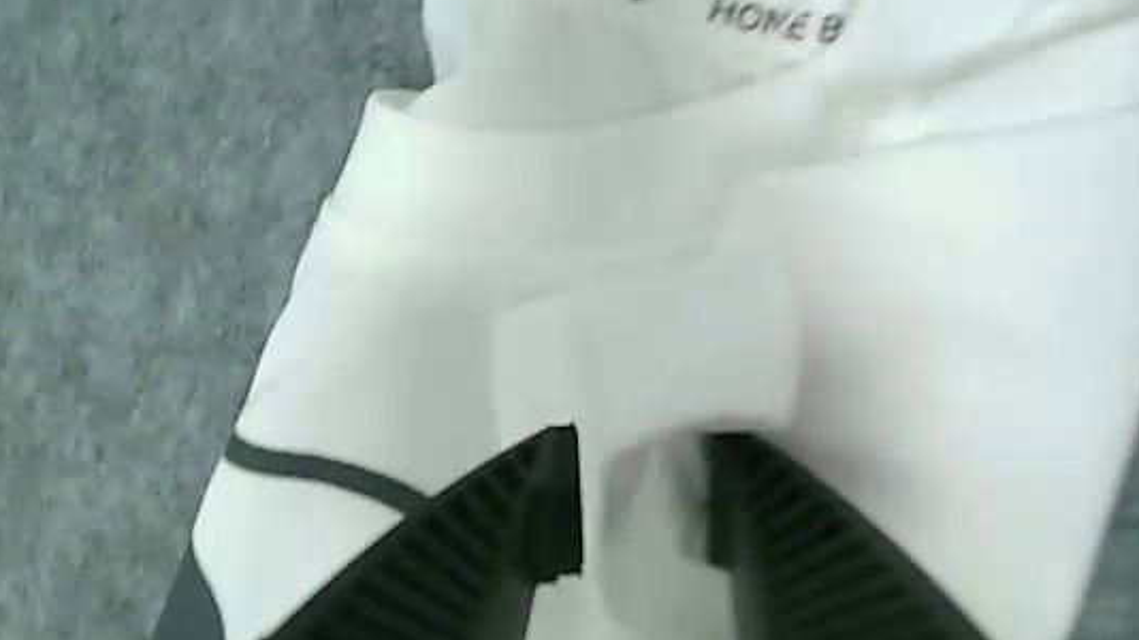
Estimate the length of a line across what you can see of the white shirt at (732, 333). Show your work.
Actual size ≈ 11.7 cm
Edges: (332, 199), (1123, 465)
Size in pixels = √((1123 − 332)² + (465 − 199)²) = 835 px
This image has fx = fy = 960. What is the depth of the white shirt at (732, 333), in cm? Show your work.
Distance = focal length × actual size / size in pixels = 960 × 11.7 / 835 = 13.5 cm
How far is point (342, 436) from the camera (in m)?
0.15
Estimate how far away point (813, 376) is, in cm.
13.2
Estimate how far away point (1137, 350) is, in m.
0.12
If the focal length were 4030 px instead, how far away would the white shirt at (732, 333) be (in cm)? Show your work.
Distance = focal length × actual size / size in pixels = 4030 × 11.7 / 835 = 56.5 cm
